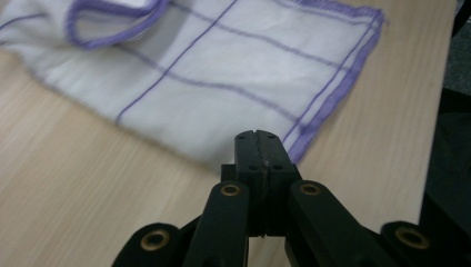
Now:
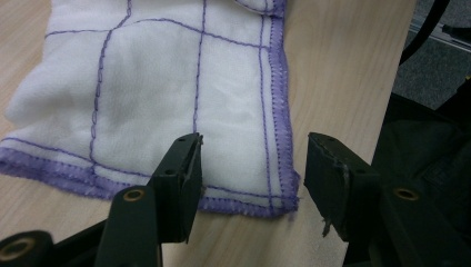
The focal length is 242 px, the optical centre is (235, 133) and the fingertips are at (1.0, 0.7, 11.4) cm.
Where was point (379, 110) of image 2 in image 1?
[430, 108]
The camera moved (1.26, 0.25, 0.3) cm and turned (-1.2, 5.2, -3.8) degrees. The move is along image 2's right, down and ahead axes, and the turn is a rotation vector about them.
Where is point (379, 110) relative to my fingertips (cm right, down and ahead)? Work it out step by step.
In image 1: (430, 108)
Lens distortion: small
With the camera's turn undone = (430, 108) rotated by (1.2, -5.2, 3.8) degrees = (398, 116)
Shift in x = 398 - 379 = 19 px
Pixels from centre = 398 - 235 = 163 px
Depth = (focal length * move right - pixels from centre * move ahead) / shift = (242 * 1.26 - 163 * 0.3) / 19 = (304.92 - 48.9) / 19 = 256.02 / 19 = 13.5 cm
Right of the camera = (x - centre x) * depth / focal length = (379 - 235) * 13.5 / 242 = 8.0 cm
Down from the camera = (y - centre y) * depth / focal length = (110 - 133) * 13.5 / 242 = -1.3 cm
From the fingertips = (right, down, depth) - fingertips = (8.0, -1.3, 13.5) - (1.0, 0.7, 11.4) = (7.0, -2.0, 2.1) cm
Between the fingers? no
